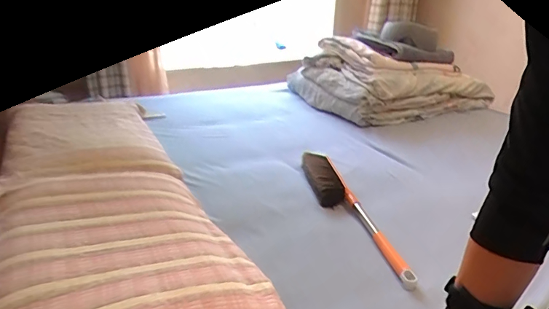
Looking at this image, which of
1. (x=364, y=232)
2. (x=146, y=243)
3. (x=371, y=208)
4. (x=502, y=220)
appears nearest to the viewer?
(x=502, y=220)

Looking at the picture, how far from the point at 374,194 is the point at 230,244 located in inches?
27.14

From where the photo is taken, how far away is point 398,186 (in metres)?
1.470

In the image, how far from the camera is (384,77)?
5.609 feet

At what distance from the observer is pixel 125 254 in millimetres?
736

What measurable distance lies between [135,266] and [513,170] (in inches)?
23.32

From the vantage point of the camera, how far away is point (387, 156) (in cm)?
154.7

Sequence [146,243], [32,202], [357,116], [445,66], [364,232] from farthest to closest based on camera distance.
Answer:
[445,66]
[357,116]
[364,232]
[32,202]
[146,243]

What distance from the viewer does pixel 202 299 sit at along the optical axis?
63.7 centimetres

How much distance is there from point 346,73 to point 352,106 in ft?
0.574

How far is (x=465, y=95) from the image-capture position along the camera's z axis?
1880 millimetres

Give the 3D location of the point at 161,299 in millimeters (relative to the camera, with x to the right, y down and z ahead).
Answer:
(-170, 218, 627)

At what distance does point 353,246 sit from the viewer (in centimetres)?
99.0

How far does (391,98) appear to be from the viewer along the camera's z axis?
5.348 ft

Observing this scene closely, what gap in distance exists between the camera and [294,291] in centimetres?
84.1

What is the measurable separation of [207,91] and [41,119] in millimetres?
749

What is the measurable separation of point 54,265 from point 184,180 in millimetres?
482

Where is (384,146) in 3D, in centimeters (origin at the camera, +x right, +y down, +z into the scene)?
(41.4, -2.9, 158.1)

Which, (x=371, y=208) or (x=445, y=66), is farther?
(x=445, y=66)

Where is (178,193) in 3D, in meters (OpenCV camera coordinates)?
(-0.238, 0.096, 1.030)

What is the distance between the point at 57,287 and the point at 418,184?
48.37 inches

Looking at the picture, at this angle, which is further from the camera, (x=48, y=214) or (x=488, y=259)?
(x=48, y=214)

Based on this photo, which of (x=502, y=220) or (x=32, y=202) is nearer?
(x=502, y=220)
